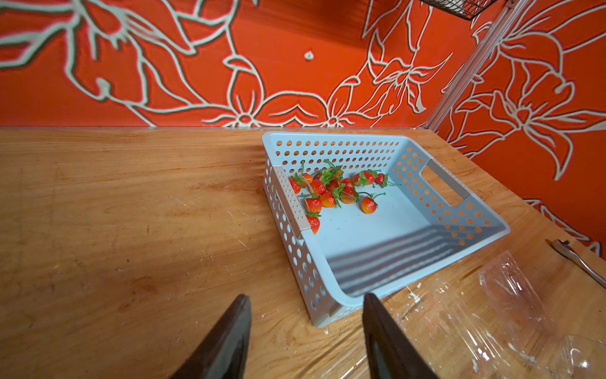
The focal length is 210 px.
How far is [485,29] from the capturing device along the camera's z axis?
598 mm

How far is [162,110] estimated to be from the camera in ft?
1.172

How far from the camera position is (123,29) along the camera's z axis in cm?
27.9

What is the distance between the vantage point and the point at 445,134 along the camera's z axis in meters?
0.759

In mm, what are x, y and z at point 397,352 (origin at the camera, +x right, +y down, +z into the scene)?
(27, 47, 63)

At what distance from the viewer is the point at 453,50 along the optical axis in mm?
594

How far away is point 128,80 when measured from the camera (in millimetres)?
314

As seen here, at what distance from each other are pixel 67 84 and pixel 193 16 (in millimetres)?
191

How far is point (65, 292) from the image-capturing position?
17.5cm

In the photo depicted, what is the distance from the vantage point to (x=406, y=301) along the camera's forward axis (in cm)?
25.7

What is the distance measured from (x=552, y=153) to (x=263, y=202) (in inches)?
29.61

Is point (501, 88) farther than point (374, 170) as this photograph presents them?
Yes

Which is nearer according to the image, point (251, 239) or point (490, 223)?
point (251, 239)

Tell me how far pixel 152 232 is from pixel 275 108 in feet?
1.040

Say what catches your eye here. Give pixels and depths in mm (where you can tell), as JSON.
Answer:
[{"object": "light blue perforated basket", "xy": [452, 210], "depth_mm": 358}, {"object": "metal utensil", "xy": [570, 253]}]

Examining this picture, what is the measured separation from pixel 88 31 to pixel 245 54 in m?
0.199

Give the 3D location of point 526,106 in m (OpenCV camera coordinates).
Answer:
(0.604, -0.198, 0.579)

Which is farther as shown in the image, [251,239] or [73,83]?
[73,83]
